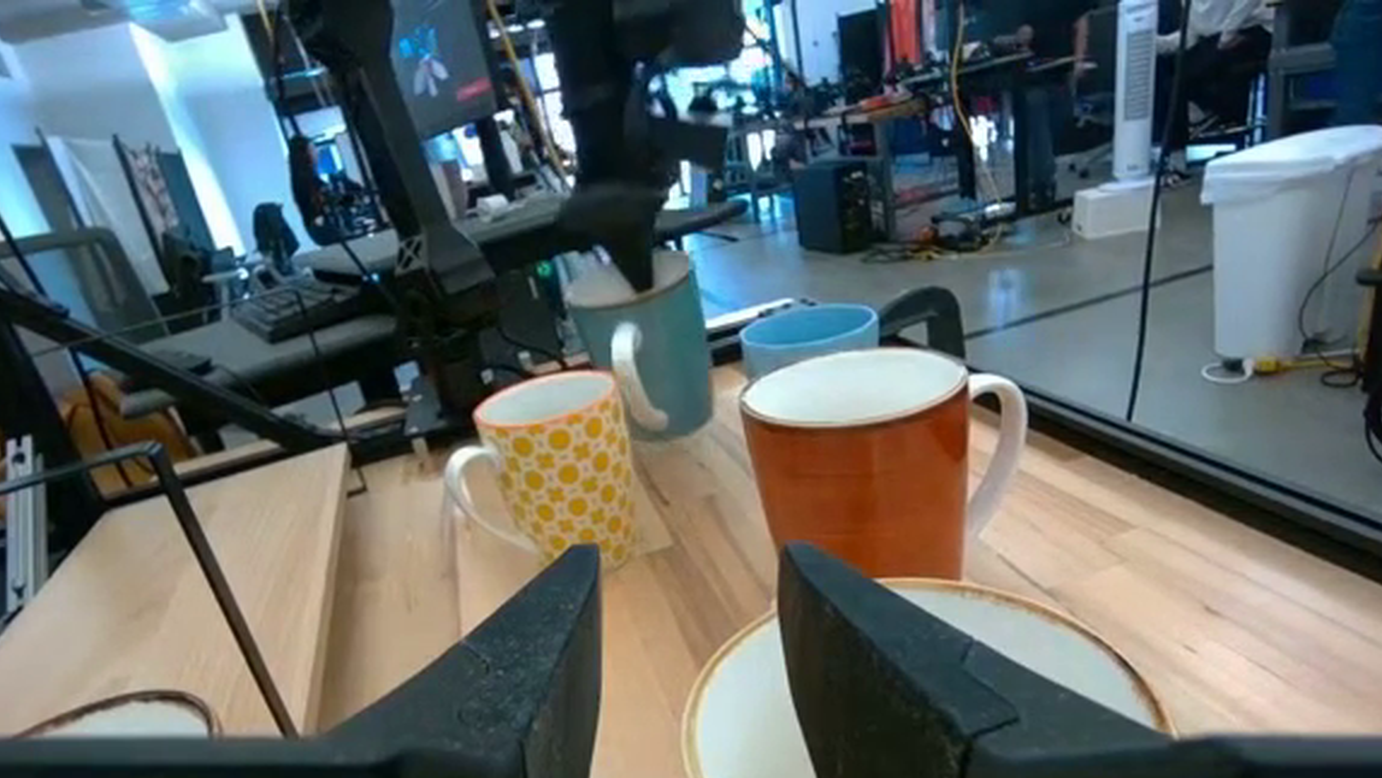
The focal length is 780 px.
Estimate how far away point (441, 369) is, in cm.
73.1
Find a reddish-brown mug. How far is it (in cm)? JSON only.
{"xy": [853, 413], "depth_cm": 30.8}
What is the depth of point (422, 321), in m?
0.704
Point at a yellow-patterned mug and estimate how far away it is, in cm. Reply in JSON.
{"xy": [552, 446], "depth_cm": 42.1}
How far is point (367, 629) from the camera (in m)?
0.461
